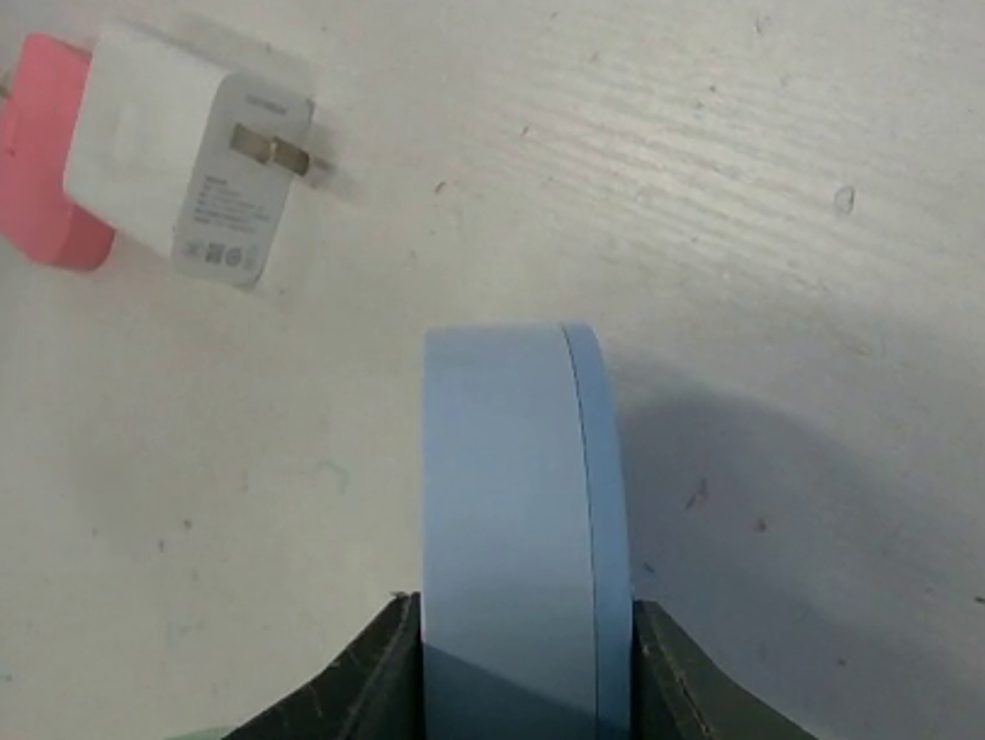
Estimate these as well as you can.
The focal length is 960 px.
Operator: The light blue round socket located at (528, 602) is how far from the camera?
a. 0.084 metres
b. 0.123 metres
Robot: b.
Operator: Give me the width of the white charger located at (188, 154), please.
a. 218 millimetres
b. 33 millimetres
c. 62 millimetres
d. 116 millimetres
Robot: c.
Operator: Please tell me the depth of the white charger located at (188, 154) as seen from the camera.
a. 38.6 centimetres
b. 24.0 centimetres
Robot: b.
